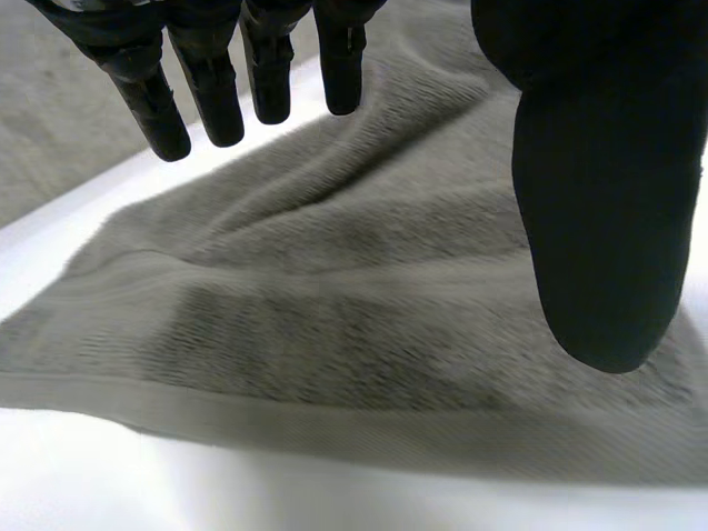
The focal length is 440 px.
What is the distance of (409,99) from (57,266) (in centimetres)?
40.8

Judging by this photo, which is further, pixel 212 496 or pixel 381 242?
pixel 381 242

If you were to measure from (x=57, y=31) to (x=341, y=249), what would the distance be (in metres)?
0.686

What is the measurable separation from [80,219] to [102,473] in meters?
0.480

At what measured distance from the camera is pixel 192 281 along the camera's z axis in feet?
0.730

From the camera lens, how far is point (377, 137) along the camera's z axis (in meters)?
0.298

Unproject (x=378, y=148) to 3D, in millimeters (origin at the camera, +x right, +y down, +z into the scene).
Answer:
(17, -80, 297)

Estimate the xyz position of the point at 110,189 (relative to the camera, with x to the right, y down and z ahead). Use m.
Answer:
(-0.348, -0.109, 0.622)

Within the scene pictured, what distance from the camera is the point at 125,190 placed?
1.955 feet

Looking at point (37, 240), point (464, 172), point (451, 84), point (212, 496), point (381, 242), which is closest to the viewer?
point (212, 496)

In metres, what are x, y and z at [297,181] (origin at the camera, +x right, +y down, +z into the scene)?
(-0.036, -0.054, 0.281)

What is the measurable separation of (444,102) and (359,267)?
0.172 m

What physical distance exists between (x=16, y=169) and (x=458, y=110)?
644mm

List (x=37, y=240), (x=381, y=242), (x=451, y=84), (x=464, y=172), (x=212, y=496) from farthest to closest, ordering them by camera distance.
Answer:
(x=37, y=240)
(x=451, y=84)
(x=464, y=172)
(x=381, y=242)
(x=212, y=496)

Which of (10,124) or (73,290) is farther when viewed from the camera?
(10,124)

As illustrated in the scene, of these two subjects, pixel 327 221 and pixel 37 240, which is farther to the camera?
pixel 37 240

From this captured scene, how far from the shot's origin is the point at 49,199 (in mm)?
661

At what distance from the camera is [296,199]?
27.2 cm

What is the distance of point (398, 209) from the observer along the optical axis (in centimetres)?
21.1

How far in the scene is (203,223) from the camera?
0.964 feet

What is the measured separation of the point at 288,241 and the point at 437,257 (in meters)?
0.082

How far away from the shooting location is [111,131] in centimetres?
70.6

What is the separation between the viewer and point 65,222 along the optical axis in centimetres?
56.9
